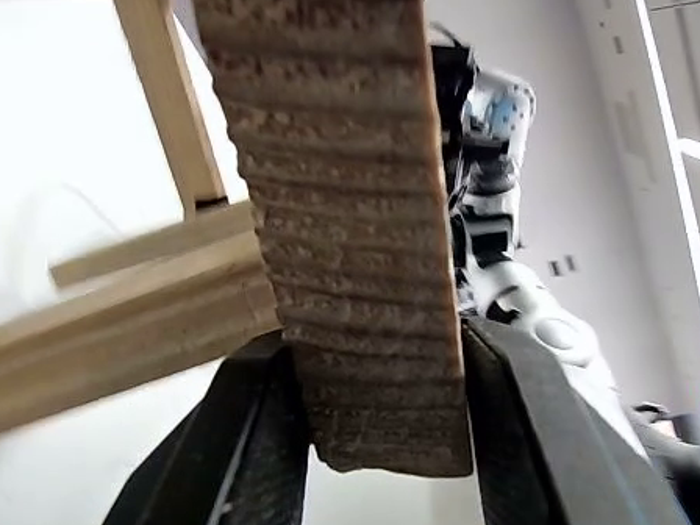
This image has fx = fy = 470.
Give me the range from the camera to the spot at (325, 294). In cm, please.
around 7.6 centimetres
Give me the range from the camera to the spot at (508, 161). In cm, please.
around 41.7 centimetres
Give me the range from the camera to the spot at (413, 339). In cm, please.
around 7.6 centimetres
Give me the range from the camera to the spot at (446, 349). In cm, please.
around 7.6 centimetres
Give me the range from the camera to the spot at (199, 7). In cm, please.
around 6.9 centimetres
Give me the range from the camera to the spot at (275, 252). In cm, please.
around 7.5 centimetres
